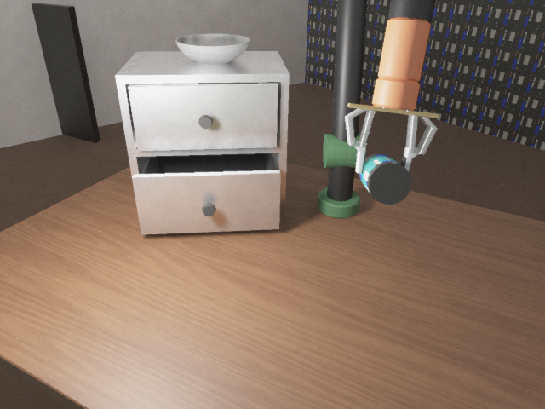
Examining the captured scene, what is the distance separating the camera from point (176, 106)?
85.8 centimetres

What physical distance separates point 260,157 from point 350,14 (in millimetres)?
391

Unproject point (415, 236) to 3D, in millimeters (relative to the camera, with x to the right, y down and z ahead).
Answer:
(307, 68, 938)

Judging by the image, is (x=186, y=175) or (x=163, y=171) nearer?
(x=186, y=175)

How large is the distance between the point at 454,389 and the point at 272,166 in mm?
539

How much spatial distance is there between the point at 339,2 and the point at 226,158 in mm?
436

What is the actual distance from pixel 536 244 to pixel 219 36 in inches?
32.30

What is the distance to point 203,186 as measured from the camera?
859 mm

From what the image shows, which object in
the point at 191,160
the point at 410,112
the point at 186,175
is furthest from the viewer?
the point at 191,160

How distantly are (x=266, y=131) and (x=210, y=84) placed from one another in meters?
0.14

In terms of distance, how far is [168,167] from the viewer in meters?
1.08

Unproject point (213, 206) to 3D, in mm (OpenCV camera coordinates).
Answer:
(-115, 4, 855)

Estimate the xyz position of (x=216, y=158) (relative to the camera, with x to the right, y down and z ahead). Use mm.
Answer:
(-138, -112, 1083)

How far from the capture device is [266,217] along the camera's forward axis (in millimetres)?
908

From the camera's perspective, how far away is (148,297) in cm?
76.3

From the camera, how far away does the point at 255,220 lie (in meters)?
0.91

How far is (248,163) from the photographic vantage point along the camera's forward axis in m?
1.10

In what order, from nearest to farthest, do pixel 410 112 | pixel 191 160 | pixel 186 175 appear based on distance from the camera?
pixel 410 112
pixel 186 175
pixel 191 160

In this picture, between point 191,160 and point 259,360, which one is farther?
point 191,160

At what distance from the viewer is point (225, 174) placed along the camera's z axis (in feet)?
2.79

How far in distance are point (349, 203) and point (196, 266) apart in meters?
0.37

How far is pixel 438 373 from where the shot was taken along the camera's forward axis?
0.63 meters
